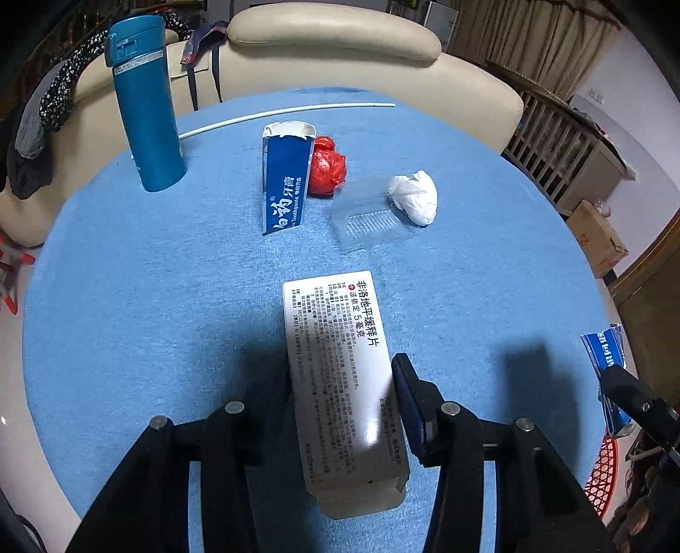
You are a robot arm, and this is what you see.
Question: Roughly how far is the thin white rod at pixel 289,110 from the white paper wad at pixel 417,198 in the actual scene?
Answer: 34.4 centimetres.

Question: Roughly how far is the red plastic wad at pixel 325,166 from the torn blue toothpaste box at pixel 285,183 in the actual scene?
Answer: 6.2 centimetres.

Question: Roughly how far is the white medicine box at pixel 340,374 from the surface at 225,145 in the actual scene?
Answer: 36.9 centimetres.

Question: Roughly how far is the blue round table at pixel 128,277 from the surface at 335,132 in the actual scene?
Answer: 36.1 centimetres.

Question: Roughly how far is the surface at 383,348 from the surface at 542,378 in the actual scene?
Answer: 20.6 centimetres.

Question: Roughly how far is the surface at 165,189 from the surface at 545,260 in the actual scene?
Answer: 51.8 centimetres.

